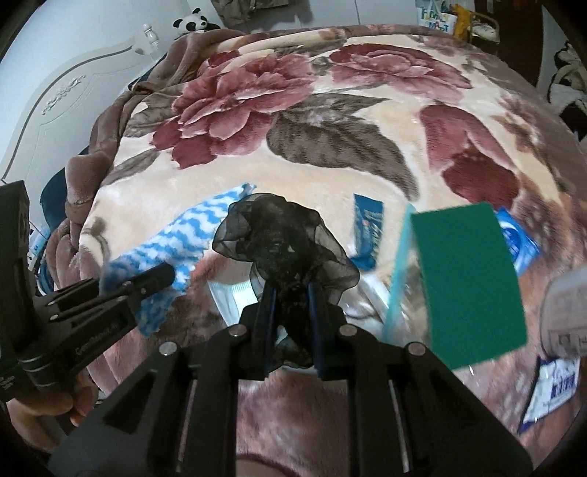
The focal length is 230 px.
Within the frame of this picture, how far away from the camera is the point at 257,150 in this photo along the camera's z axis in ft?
1.279

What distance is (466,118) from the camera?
279mm

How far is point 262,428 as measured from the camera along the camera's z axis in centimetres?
16.1

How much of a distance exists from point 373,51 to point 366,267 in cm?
69.0

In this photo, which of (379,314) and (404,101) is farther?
(404,101)

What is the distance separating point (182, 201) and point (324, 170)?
0.227 metres

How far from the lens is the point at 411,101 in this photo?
1.087ft

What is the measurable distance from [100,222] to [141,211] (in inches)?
4.57

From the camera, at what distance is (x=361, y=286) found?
18.4 cm

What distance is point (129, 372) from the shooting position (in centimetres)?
20.0

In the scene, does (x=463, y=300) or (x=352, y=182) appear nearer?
(x=463, y=300)

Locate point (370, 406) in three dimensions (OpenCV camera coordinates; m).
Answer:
(0.021, 0.044, 0.043)

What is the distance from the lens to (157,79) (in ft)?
2.268

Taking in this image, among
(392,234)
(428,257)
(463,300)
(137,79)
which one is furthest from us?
(137,79)

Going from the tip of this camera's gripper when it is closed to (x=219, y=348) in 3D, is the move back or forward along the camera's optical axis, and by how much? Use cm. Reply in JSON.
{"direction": "back", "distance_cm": 6.1}

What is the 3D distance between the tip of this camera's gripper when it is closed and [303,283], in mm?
16

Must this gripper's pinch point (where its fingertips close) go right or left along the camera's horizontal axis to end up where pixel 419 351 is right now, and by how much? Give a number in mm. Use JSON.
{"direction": "right", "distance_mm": 44}

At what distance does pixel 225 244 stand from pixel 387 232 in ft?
0.548

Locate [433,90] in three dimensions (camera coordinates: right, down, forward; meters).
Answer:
(0.315, -0.314, 0.346)

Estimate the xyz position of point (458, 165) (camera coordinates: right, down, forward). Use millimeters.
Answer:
(237, -96, 242)

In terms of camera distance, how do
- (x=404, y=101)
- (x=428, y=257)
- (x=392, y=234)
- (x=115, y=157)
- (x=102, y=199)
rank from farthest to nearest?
1. (x=115, y=157)
2. (x=102, y=199)
3. (x=404, y=101)
4. (x=392, y=234)
5. (x=428, y=257)

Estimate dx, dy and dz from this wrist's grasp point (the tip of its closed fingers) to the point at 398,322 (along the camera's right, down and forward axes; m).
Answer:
(0.086, 0.034, 0.026)

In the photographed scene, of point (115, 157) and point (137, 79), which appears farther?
point (137, 79)

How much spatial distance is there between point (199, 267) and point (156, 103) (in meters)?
0.658

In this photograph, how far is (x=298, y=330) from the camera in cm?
11.0

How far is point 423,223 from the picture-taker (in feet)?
0.614

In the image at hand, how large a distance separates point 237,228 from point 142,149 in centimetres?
56.3
